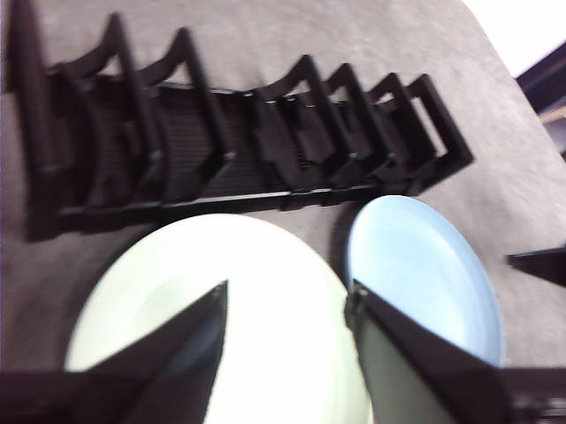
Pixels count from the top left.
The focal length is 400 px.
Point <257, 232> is 1.9 cm above the work surface.
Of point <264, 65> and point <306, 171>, point <264, 65> is lower.
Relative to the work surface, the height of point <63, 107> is 1.8 cm.
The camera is 25.9 cm above the work surface.
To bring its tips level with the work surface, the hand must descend 15.8 cm.
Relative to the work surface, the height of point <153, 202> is 2.2 cm.
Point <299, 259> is 1.8 cm above the work surface.
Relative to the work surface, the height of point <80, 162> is 2.3 cm.
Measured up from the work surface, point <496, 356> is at 1.5 cm.
